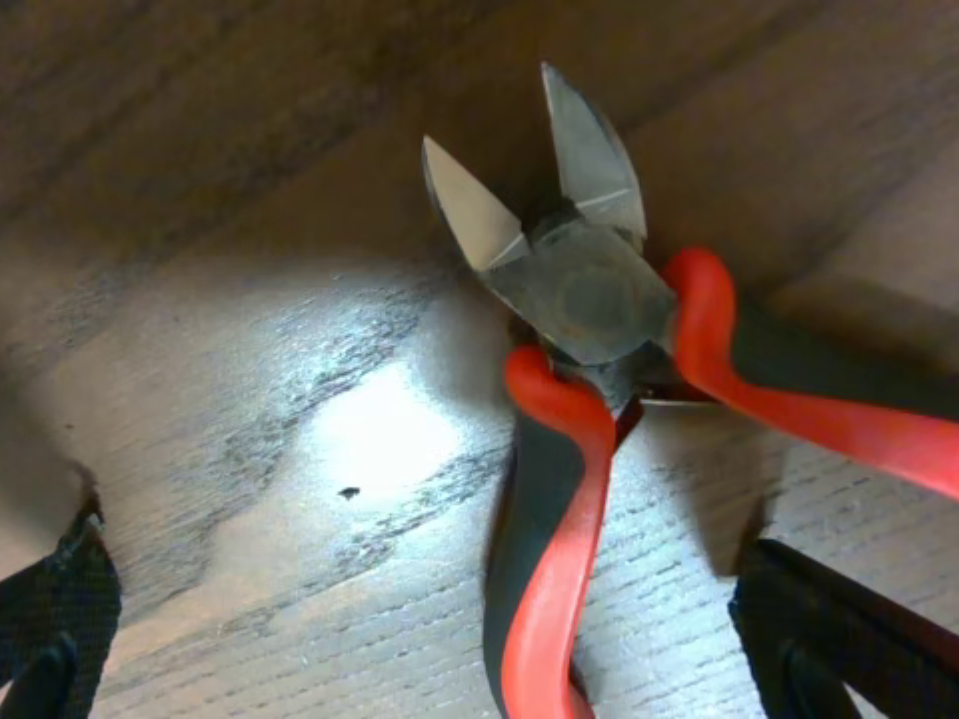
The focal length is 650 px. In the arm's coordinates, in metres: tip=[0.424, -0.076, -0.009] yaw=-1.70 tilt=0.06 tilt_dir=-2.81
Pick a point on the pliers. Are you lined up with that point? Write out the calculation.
Pliers: at (610, 310)
Spot straight below the gripper: (418, 581)
Gap right in the image ~ 0.020 m
Gap up in the image ~ 0.048 m
Image right, in the arm's axes = (cos(yaw), sin(yaw)) = (cos(-1.70), sin(-1.70)) = (-0.129, -0.992)
Image up, in the arm's axes = (-sin(yaw), cos(yaw)) = (0.992, -0.129)
Move = gap right * image right + gap up * image up = 0.020 * (-0.129, -0.992) + 0.048 * (0.992, -0.129) = (0.045, -0.026) m
New position = tip + move = (0.424, -0.076) + (0.045, -0.026) = (0.469, -0.102) m
Length of the move = sqrt(0.045**2 + (-0.026)**2) = 0.052 m
Lined up (within 0.02 m)? 0.052 >= 0.02, so no
